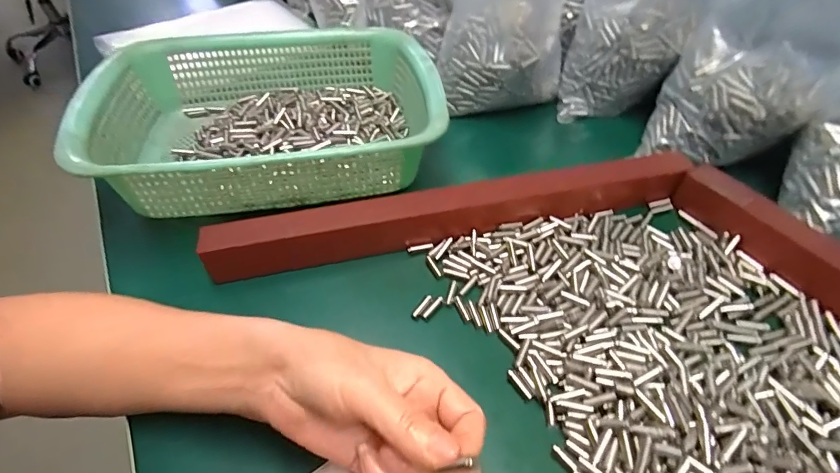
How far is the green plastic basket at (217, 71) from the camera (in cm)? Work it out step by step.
Edge pixels: (57, 133), (448, 113)
Real span ≈ 37.1 cm
Span in pixels = √((448 − 57)² + (133 − 113)²) = 392 px
Focal length ≈ 440 px
Distance from the camera = focal length × real span / span in pixels = 440 × 37.1 / 392 = 41.6 cm
